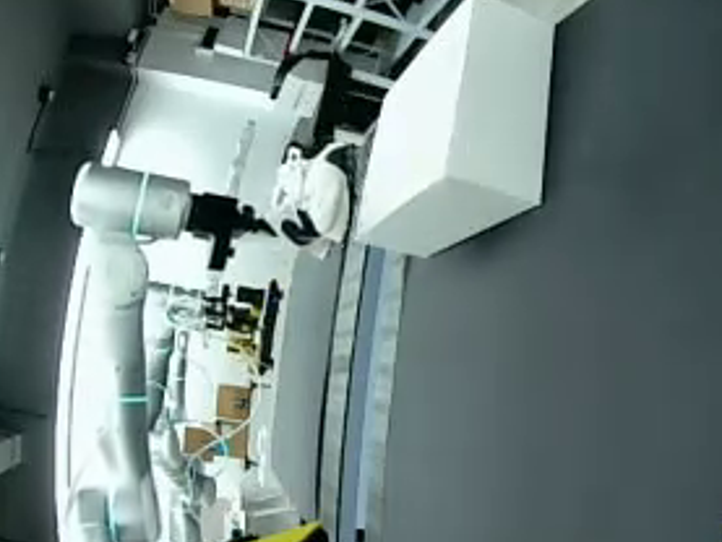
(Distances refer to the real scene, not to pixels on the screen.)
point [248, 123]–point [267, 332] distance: 1.74 m
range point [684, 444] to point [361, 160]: 1.59 m
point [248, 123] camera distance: 4.42 m
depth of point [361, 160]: 1.86 m
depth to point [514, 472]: 0.61 m
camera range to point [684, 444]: 0.38 m
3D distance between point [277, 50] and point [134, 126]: 1.49 m
